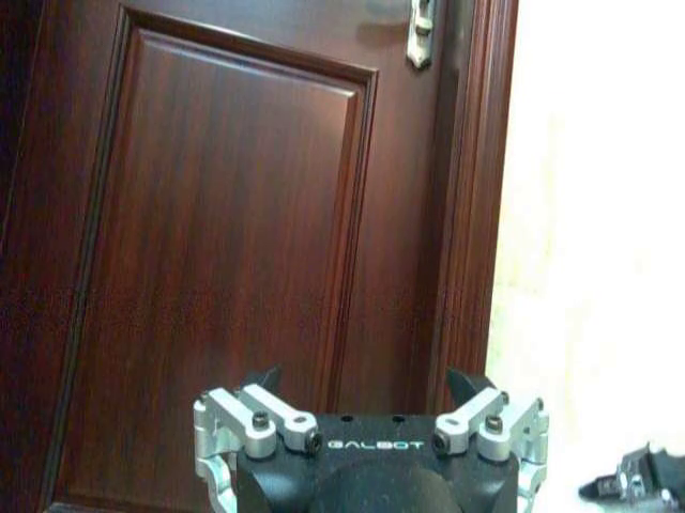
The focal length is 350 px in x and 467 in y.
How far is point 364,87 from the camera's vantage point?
2.020 ft

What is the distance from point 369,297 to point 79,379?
47.1 cm

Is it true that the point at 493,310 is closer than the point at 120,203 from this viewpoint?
Yes

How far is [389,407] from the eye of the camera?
58.6cm

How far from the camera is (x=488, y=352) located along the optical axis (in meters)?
0.505

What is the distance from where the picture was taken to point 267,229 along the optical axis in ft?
1.917

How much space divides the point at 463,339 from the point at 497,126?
23.8cm

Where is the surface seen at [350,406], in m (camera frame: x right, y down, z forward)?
(0.005, 0.184, 0.583)

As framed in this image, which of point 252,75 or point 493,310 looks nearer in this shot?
point 493,310

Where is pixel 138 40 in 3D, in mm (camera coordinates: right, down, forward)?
(-350, -278, 577)

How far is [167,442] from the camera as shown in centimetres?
55.1

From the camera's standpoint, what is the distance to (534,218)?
0.527m

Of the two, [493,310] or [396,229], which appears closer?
[493,310]

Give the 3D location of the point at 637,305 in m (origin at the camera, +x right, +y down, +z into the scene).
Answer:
(0.449, 0.052, 0.535)

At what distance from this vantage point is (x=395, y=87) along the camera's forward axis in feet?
2.031

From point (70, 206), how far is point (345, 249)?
1.450 ft

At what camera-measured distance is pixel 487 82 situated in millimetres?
513

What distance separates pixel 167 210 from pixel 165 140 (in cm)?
8.7

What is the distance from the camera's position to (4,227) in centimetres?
53.4

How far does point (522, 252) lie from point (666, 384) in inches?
10.65

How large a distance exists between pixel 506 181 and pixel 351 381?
0.344m
